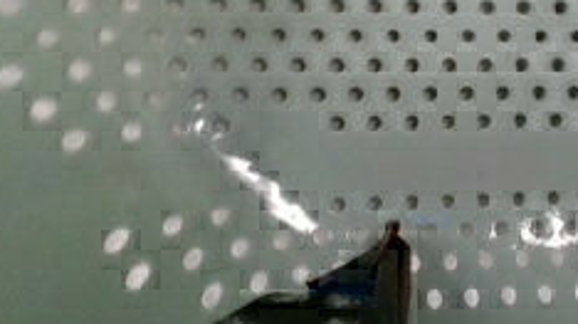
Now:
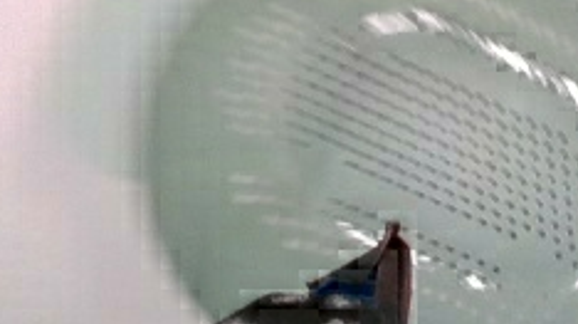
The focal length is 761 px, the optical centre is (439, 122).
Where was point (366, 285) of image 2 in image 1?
on the gripper
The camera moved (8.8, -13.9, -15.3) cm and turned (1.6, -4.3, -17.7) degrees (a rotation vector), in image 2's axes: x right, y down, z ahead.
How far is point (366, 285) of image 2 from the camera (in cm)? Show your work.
Match in image 1: it moves with the camera, so can't triangulate
Depth by eye ≈ 12.9 cm
